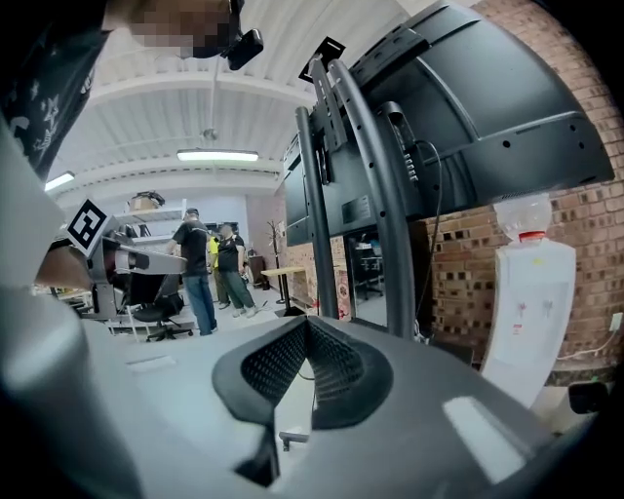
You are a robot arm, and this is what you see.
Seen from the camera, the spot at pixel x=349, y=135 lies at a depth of 36 cm.
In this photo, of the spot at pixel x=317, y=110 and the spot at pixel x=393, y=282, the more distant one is the spot at pixel x=317, y=110.
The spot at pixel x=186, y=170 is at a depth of 227 cm.
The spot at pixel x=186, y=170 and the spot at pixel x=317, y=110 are 325 cm apart.
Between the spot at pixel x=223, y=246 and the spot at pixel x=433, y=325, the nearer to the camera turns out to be the spot at pixel x=433, y=325.
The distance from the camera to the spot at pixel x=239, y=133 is 183 cm.
